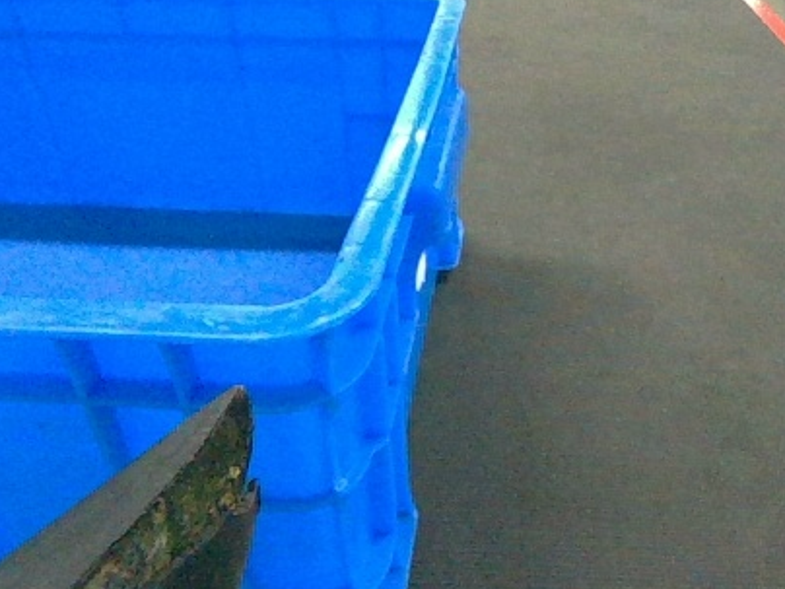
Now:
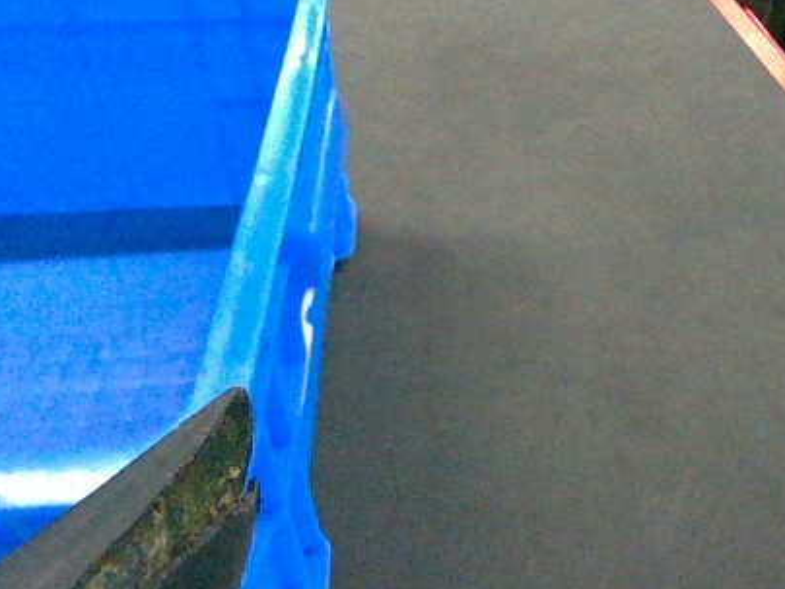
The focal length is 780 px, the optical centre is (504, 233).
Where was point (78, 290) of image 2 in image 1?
[206, 275]
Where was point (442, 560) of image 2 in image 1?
[524, 540]
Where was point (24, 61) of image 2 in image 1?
[189, 66]
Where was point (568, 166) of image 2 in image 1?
[669, 211]
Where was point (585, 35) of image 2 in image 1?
[691, 104]
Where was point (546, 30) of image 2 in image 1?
[653, 97]
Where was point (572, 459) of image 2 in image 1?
[660, 464]
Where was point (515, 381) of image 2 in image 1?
[607, 390]
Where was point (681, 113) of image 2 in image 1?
[783, 174]
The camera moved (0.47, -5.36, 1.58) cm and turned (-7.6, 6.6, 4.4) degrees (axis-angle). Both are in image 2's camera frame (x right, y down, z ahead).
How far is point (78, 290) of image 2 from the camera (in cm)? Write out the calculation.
In image 1: (206, 275)
Lens distortion: small
Corrected for the turn = (206, 275) rotated by (7.6, -6.6, -4.4) degrees = (98, 198)
Shift in y = 198 - 290 = -92 px
Pixels from centre = 198 - 233 = -35 px
Depth = (focal length × move down - pixels from centre × move ahead) / shift = (780 × (-5.36) - (-35) × 1.58) / (-92) = (-4180.8 - (-55.3)) / (-92) = -4125.5 / (-92) = 44.8 cm
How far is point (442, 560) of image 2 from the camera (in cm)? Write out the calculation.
In image 1: (524, 540)
Lens distortion: small
Corrected for the turn = (524, 540) rotated by (7.6, -6.6, -4.4) degrees = (454, 427)
Shift in y = 427 - 560 = -133 px
Pixels from centre = 427 - 233 = 194 px
Depth = (focal length × move down - pixels from centre × move ahead) / shift = (780 × (-5.36) - 194 × 1.58) / (-133) = (-4180.8 - 306.52) / (-133) = -4487.32 / (-133) = 33.7 cm
